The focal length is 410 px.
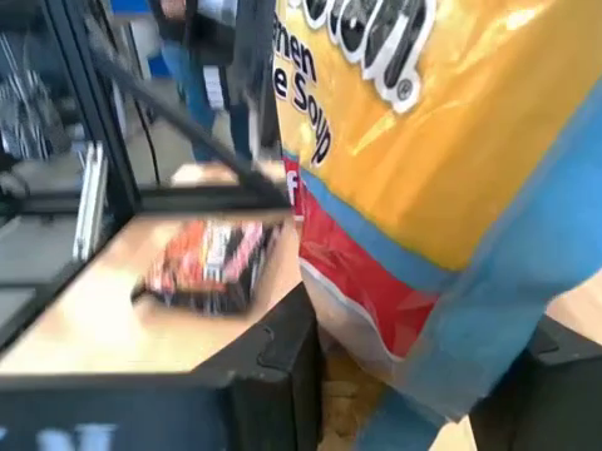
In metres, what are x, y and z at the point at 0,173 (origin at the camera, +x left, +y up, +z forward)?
(0.456, 0.079, 0.653)

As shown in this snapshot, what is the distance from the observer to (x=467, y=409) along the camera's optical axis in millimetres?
67

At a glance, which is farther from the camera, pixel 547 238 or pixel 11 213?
pixel 11 213

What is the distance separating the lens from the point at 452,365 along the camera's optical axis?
6.1cm

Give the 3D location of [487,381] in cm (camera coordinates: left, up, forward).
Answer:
(-3.0, -2.5, 6.3)

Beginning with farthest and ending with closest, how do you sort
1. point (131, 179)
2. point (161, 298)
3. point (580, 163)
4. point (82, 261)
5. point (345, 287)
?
point (131, 179) → point (82, 261) → point (161, 298) → point (345, 287) → point (580, 163)

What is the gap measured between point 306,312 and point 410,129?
0.042 metres

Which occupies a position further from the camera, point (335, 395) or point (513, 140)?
point (335, 395)

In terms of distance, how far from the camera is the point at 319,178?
7.2 cm

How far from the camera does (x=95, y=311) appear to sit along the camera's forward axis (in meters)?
0.427

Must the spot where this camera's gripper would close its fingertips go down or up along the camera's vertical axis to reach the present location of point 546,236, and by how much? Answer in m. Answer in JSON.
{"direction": "up", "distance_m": 0.017}

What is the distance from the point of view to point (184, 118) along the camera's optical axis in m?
0.544

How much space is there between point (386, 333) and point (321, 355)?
0.024m

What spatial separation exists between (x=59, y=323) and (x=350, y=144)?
0.439m

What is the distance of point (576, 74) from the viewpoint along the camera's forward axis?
0.133ft

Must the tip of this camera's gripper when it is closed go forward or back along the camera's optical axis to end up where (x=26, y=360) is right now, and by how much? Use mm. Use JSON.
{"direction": "forward", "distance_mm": 265}

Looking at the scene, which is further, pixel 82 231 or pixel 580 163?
pixel 82 231

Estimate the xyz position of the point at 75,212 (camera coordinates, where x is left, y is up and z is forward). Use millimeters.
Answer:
(320, 19, 605)

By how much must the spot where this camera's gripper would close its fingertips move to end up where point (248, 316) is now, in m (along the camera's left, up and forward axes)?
(0.069, -0.069, 0.291)

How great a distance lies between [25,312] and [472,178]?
0.491 metres

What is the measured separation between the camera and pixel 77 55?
49.7cm

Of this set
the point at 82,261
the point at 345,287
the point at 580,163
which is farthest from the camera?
the point at 82,261

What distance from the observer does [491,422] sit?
2.71 inches

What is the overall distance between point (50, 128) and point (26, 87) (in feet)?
0.683

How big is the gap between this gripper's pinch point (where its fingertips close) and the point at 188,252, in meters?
0.360

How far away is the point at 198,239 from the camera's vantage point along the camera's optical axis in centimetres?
45.6
